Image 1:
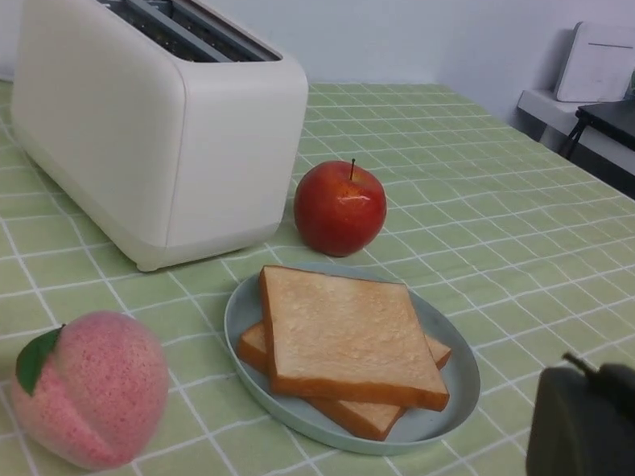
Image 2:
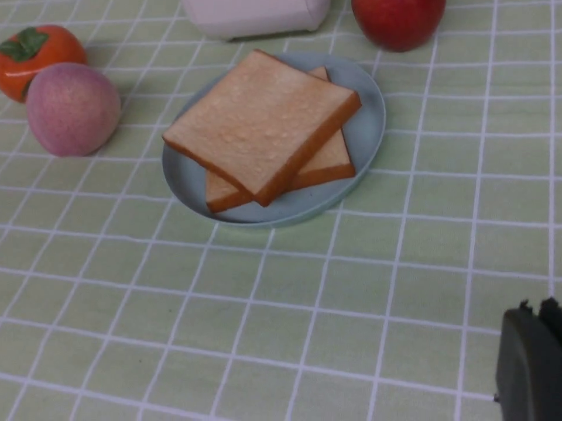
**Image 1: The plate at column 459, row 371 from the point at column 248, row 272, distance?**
Around 178 millimetres, point to point.

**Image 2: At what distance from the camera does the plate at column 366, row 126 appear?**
Maybe 422 millimetres.

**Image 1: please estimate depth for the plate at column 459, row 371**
I'd estimate 529 millimetres.

